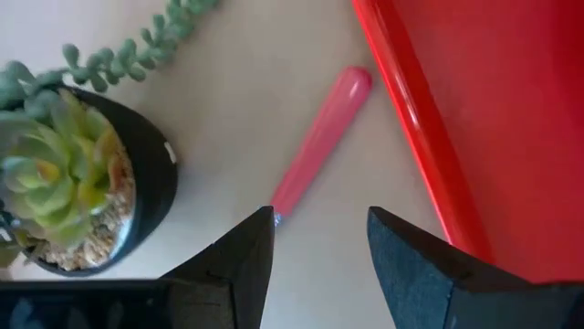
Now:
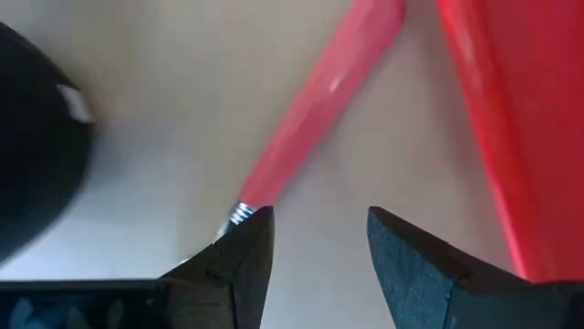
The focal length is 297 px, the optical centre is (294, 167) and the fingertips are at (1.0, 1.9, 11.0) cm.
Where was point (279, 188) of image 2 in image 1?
[293, 203]
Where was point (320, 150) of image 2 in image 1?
[321, 177]
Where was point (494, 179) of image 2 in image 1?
[434, 197]
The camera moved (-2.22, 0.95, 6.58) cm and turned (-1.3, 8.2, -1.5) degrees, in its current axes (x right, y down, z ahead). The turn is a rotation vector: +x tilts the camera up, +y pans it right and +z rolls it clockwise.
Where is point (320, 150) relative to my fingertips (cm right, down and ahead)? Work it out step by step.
In image 1: (321, 177)
Lens distortion: small
Corrected for the turn = (321, 177) rotated by (1.3, -8.2, 1.5) degrees = (278, 170)
Disparity in x = 278 − 320 = -42 px
Pixels from centre = 278 − 294 = -16 px
Depth = (focal length × move right − pixels from centre × move ahead) ÷ disparity = (297 × (-2.22) − (-16) × 6.58) ÷ (-42) = (-659.34 − (-105.28)) ÷ (-42) = -554.06 ÷ (-42) = 13.2 cm
Right of the camera = (x − centre x) × depth ÷ focal length = (320 − 294) × 13.2 ÷ 297 = 1.2 cm
Down from the camera = (y − centre y) × depth ÷ focal length = (150 − 167) × 13.2 ÷ 297 = -0.8 cm
From the fingertips = (right, down, depth) − fingertips = (1.2, -0.8, 13.2) − (1.0, 1.9, 11.0) = (0.2, -2.7, 2.2) cm
Is that point where the fingertips would close? no
